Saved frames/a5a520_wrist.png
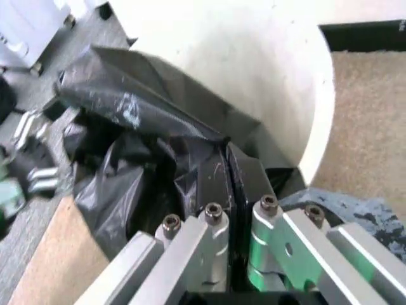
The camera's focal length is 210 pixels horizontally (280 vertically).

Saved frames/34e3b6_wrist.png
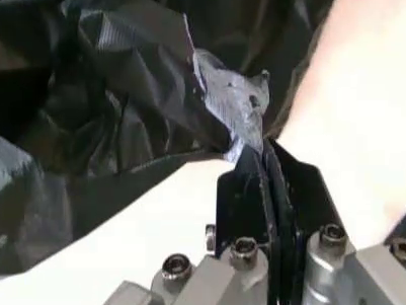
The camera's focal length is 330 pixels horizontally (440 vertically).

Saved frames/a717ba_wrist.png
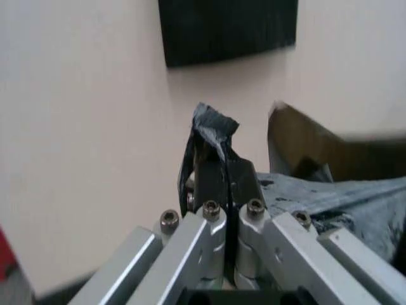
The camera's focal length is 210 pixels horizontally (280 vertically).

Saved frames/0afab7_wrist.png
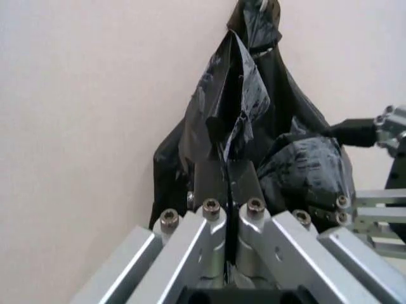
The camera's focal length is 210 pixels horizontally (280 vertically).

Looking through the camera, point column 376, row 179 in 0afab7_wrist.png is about 48 centimetres away.
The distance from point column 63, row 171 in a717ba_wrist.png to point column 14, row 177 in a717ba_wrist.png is 9 centimetres.
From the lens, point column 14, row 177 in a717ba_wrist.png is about 41 centimetres away.
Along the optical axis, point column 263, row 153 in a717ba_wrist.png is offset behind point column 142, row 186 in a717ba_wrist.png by 8 centimetres.
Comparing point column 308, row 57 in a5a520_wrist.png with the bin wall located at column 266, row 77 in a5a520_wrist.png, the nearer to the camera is point column 308, row 57 in a5a520_wrist.png.
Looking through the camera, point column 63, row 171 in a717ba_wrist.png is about 44 centimetres away.
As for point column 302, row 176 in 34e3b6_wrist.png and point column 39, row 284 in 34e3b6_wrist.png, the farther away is point column 39, row 284 in 34e3b6_wrist.png.
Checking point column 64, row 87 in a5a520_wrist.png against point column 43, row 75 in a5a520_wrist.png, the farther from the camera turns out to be point column 43, row 75 in a5a520_wrist.png.
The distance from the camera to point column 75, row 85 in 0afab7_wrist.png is 26 centimetres.
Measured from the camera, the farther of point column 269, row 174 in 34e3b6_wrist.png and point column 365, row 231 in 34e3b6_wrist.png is point column 365, row 231 in 34e3b6_wrist.png.
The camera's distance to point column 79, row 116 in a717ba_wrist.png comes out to 42 centimetres.
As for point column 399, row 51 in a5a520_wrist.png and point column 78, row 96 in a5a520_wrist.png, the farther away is point column 399, row 51 in a5a520_wrist.png.
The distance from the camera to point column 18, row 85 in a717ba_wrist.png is 37 centimetres.
